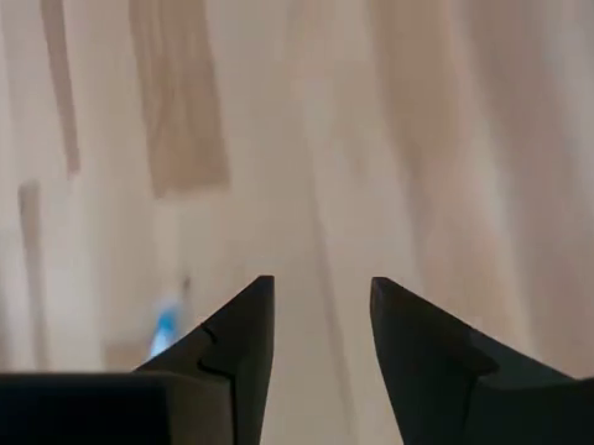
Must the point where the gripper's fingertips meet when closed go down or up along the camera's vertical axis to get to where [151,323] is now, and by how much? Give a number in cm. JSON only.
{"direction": "down", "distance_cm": 3.7}

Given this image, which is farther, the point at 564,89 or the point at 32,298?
the point at 32,298

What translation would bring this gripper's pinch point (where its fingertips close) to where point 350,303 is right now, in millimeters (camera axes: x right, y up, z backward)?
(20, -22, -93)

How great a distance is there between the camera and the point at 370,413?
0.197 metres

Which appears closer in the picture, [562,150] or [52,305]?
[562,150]

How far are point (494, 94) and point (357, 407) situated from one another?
6.63 inches

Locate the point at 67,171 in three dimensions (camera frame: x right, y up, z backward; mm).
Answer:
(-136, 30, -232)

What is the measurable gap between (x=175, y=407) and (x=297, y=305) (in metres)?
0.172

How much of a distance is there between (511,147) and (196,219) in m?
0.164

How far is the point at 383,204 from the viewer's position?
0.668 feet

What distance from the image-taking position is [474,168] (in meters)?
0.198

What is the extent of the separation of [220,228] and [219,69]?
8.9cm

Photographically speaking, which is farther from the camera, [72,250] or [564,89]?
[72,250]

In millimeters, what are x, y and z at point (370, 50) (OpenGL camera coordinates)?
(38, 90, -210)

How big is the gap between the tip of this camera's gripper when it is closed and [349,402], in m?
0.115

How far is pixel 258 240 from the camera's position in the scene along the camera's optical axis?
0.212m

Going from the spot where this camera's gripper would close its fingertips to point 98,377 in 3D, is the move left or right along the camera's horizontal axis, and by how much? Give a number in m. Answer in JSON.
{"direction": "left", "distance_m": 0.024}

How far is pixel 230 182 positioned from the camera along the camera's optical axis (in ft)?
0.710

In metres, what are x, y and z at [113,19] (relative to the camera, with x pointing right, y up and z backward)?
(-0.110, 0.122, -0.235)

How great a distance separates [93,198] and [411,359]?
20.9 cm

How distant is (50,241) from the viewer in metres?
0.230

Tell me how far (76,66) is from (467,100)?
223mm

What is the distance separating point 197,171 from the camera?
0.721ft

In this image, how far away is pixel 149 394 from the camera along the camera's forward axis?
3.4 cm

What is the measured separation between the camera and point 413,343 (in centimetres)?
7.8
